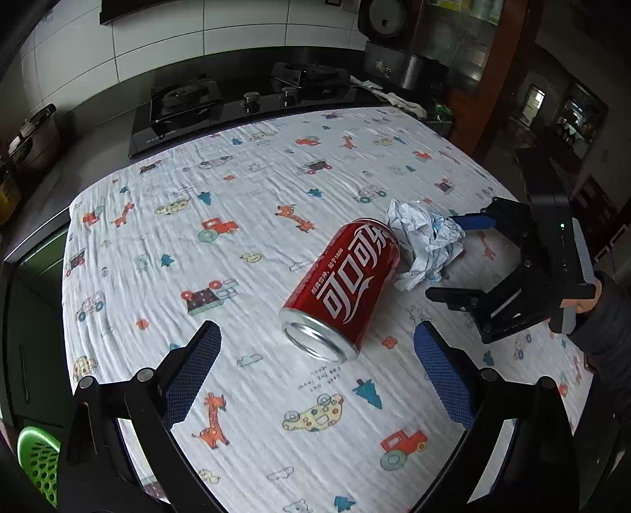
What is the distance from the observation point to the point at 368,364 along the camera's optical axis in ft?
0.619

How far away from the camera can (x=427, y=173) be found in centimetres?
37.0

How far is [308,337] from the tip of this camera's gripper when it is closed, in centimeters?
3.2

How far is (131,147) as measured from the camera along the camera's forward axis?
377 mm

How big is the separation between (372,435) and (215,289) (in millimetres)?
190

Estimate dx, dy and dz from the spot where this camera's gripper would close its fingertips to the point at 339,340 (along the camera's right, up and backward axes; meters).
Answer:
(0.013, -0.016, -0.009)

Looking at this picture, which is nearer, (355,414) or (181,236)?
(355,414)

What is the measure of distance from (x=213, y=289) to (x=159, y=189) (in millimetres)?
197

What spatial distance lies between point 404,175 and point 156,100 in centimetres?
60.6

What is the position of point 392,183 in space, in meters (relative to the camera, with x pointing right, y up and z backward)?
(0.110, 0.106, -0.337)

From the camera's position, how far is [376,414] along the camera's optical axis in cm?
16.3

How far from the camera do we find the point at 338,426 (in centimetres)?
15.6

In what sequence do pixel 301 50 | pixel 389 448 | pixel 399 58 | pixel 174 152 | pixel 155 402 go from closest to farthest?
pixel 155 402, pixel 389 448, pixel 174 152, pixel 399 58, pixel 301 50

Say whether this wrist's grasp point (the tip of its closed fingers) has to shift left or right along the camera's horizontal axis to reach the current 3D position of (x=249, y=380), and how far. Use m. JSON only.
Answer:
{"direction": "left", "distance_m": 0.054}

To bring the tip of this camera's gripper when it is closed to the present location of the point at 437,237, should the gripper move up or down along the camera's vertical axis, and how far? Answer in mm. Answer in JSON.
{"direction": "up", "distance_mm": 49}

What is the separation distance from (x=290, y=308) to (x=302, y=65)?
85.3cm

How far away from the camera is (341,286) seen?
0.157 metres

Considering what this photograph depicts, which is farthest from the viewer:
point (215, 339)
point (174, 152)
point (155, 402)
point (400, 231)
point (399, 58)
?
point (399, 58)

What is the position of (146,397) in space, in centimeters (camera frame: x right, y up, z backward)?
(-5.4, -4.5, -5.3)

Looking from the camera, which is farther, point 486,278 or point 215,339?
point 486,278

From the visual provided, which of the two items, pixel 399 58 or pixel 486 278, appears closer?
pixel 486 278

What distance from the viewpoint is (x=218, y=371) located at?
17.1 centimetres

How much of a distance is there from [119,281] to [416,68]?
92.3 cm

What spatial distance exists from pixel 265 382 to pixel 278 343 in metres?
0.036

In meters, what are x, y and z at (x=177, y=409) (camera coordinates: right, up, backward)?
(-0.050, -0.055, -0.063)

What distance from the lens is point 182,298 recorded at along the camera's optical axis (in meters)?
0.203

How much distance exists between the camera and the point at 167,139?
0.392m
